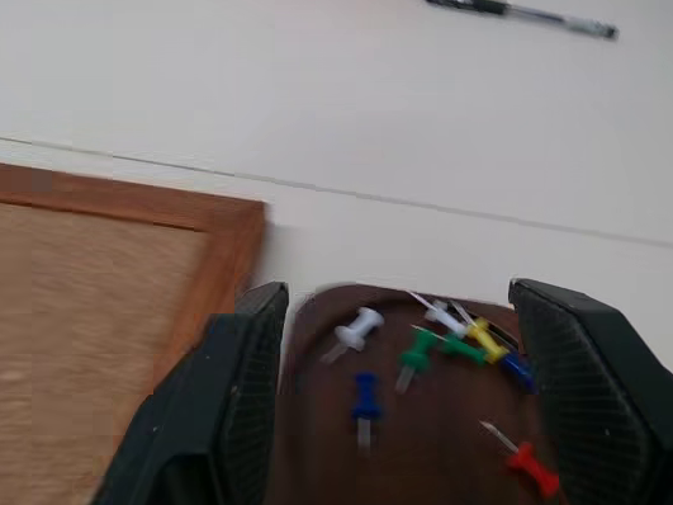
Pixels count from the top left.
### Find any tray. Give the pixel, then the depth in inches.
column 439, row 480, 5 in

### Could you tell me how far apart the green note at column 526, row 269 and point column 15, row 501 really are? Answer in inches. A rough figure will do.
I can't spot any green note.

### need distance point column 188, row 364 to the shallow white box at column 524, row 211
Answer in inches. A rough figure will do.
I'd need a view that shows the shallow white box, and this one doesn't.

